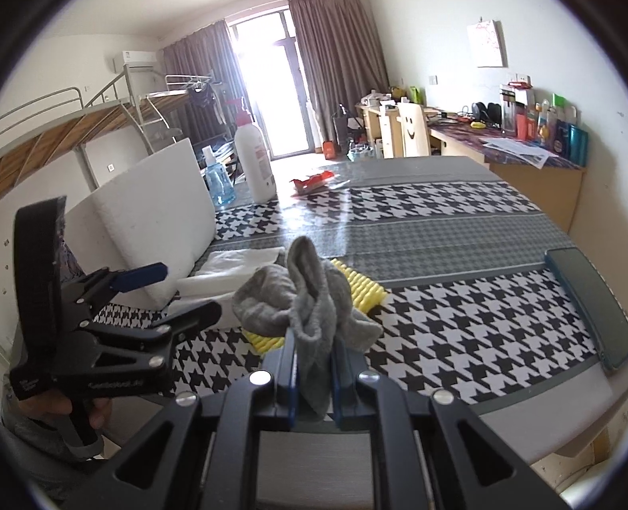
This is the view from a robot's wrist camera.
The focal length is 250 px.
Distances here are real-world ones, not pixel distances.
**Question:** how far apart the spot at (269, 131) and the spot at (476, 216)
**Answer:** 394.3 cm

**Question:** How far from the camera would you say the spot at (134, 272) is?
**Answer:** 17.3 cm

**Question:** which one closer to camera, the spot at (269, 131) or the spot at (476, 216)?
**Answer:** the spot at (476, 216)

**Question:** Which is farther away in this picture, the spot at (259, 225) or the spot at (319, 380)?
**Answer:** the spot at (259, 225)

**Question:** Does the spot at (210, 104) lie farther from the camera than the spot at (503, 130)? Return a boolean.
**Answer:** true

